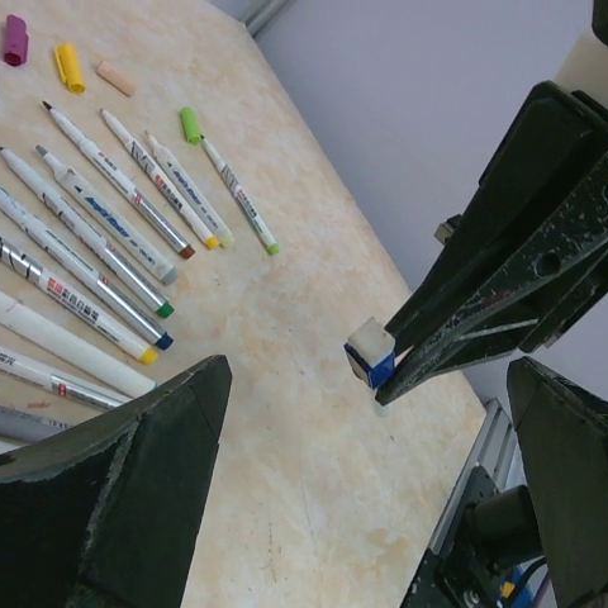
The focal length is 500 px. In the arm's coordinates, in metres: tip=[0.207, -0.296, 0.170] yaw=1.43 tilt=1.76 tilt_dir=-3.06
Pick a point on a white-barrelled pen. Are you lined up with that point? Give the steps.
White-barrelled pen: at (133, 146)
Where the gripper would land, going straight down: (369, 368)
Offset right in the picture ≈ -0.115 m
Offset up in the picture ≈ 0.259 m
Picture right, in the arm's axes = (cos(yaw), sin(yaw)) = (cos(1.43), sin(1.43)) = (0.140, 0.990)
Picture up, in the arm's axes = (-sin(yaw), cos(yaw)) = (-0.990, 0.140)
Move = offset right * picture right + offset up * picture up = -0.115 * (0.140, 0.990) + 0.259 * (-0.990, 0.140) = (-0.273, -0.078) m
Goal = tip + move = (0.207, -0.296) + (-0.273, -0.078) = (-0.066, -0.374) m
Distance to move = sqrt((-0.273)^2 + (-0.078)^2) = 0.284 m
Lined up (within 0.02 m)? 0.284 >= 0.02, so no
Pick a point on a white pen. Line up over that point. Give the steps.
White pen: at (85, 145)
Where the gripper would land, going straight down: (369, 368)
Offset right in the picture ≈ -0.132 m
Offset up in the picture ≈ 0.218 m
Picture right, in the arm's axes = (cos(yaw), sin(yaw)) = (cos(1.43), sin(1.43)) = (0.140, 0.990)
Picture up, in the arm's axes = (-sin(yaw), cos(yaw)) = (-0.990, 0.140)
Move = offset right * picture right + offset up * picture up = -0.132 * (0.140, 0.990) + 0.218 * (-0.990, 0.140) = (-0.234, -0.100) m
Goal = tip + move = (0.207, -0.296) + (-0.234, -0.100) = (-0.027, -0.396) m
Distance to move = sqrt((-0.234)^2 + (-0.100)^2) = 0.254 m
Lined up already (within 0.02 m)? 0.254 >= 0.02, so no
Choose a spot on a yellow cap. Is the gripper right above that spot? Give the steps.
Yellow cap: at (69, 63)
Where the gripper would land, going straight down: (369, 368)
Offset right in the picture ≈ -0.183 m
Offset up in the picture ≈ 0.278 m
Picture right, in the arm's axes = (cos(yaw), sin(yaw)) = (cos(1.43), sin(1.43)) = (0.140, 0.990)
Picture up, in the arm's axes = (-sin(yaw), cos(yaw)) = (-0.990, 0.140)
Move = offset right * picture right + offset up * picture up = -0.183 * (0.140, 0.990) + 0.278 * (-0.990, 0.140) = (-0.301, -0.142) m
Goal = tip + move = (0.207, -0.296) + (-0.301, -0.142) = (-0.094, -0.438) m
Distance to move = sqrt((-0.301)^2 + (-0.142)^2) = 0.333 m
Lined up (within 0.02 m)? 0.333 >= 0.02, so no
